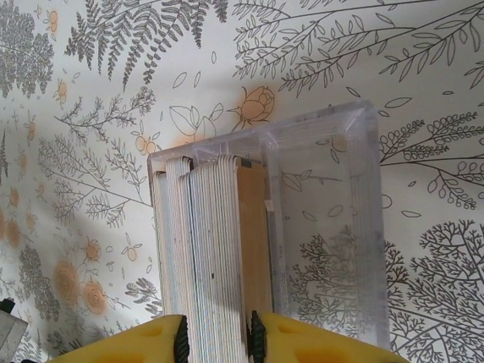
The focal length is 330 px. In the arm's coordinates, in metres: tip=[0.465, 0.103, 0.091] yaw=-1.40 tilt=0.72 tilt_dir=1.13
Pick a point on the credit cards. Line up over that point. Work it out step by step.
Credit cards: at (213, 245)
Going straight down, the gripper lands at: (247, 311)
Gap right in the image ≈ -0.014 m
Gap up in the image ≈ 0.020 m
Image right, in the arm's axes = (cos(yaw), sin(yaw)) = (cos(-1.40), sin(-1.40)) = (0.170, -0.985)
Image up, in the arm's axes = (-sin(yaw), cos(yaw)) = (0.985, 0.170)
Move = gap right × image right + gap up × image up = -0.014 × (0.170, -0.985) + 0.020 × (0.985, 0.170) = (0.017, 0.017) m
Goal = tip + move = (0.465, 0.103) + (0.017, 0.017) = (0.482, 0.120) m
Distance to move = √(0.017² + 0.017²) = 0.024 m
Lined up to begin with (within 0.02 m)? 0.024 ≥ 0.02, so no
